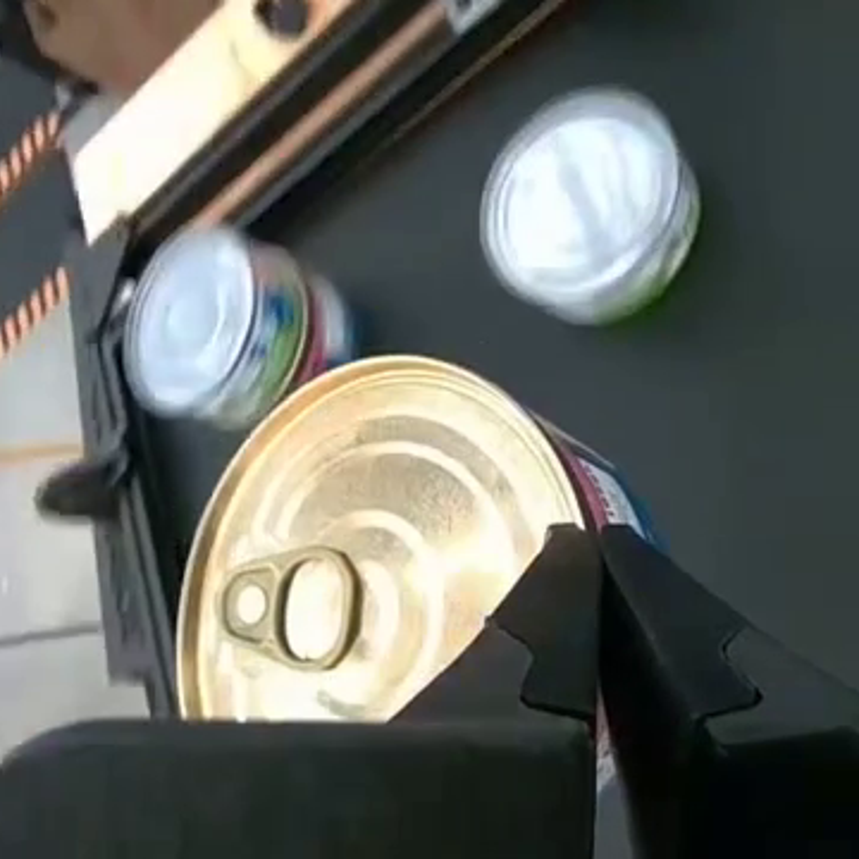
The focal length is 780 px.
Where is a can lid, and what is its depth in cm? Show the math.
Position in the image: (196, 297)
Opposite edges: (164, 414), (216, 231)
Size in the image = √((216 − 164)² + (414 − 231)²) = 190 px
Physical size ≈ 8.5 cm
Depth = focal length × physical size ÷ size in the image = 780 × 8.5 ÷ 190 = 34.9 cm
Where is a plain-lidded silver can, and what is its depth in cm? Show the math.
Position in the image: (239, 325)
Opposite edges: (217, 426), (262, 245)
Size in the image = √((262 − 217)² + (426 − 245)²) = 187 px
Physical size ≈ 8.2 cm
Depth = focal length × physical size ÷ size in the image = 780 × 8.2 ÷ 187 = 34.2 cm
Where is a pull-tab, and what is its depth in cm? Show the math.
Position in the image: (256, 595)
Opposite edges: (291, 552), (291, 664)
Size in the image = 664 − 552 = 112 px
Physical size ≈ 1.9 cm
Depth = focal length × physical size ÷ size in the image = 780 × 1.9 ÷ 112 = 13.2 cm
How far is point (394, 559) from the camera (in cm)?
13.0
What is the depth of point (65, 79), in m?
1.85
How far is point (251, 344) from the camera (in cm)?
32.5
